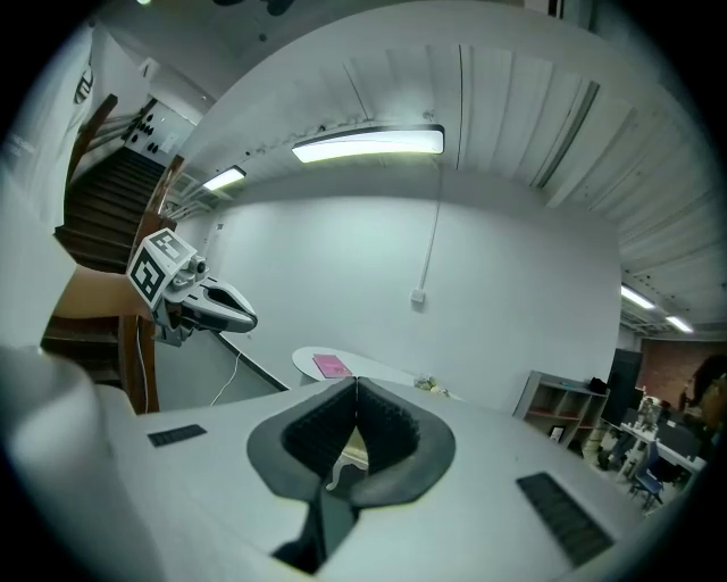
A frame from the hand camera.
The estimated depth of the point at (509, 392) from the camera is 893 mm.
The estimated depth of the point at (281, 144) from the camera is 1348 mm.
The estimated depth of the point at (359, 150) from the camera is 1002 mm.
The estimated depth of the point at (412, 268) from the camera is 1260 mm.
The estimated depth of the point at (471, 319) from the camera is 1072 mm.
The estimated depth of the point at (451, 319) from the camera is 1122 mm.
In this image, the depth of the point at (298, 213) is roughly 1727 mm.
